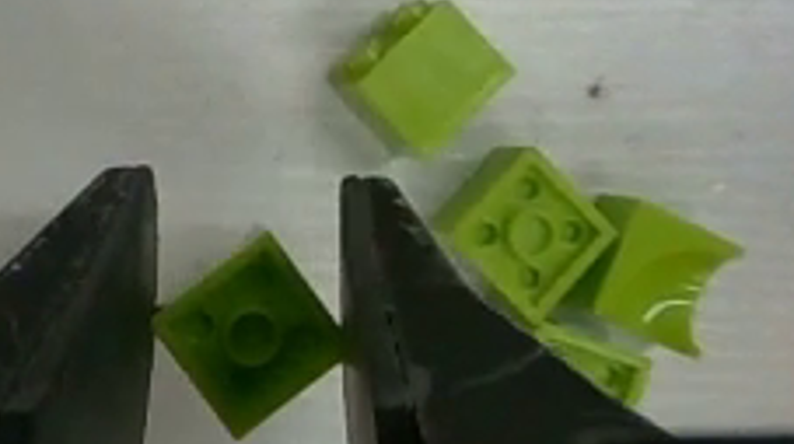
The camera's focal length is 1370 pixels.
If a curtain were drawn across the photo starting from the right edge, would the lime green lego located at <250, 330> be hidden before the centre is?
no
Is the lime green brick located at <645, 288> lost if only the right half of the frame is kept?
no
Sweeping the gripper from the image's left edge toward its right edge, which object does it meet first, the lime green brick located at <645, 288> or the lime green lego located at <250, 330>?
the lime green lego
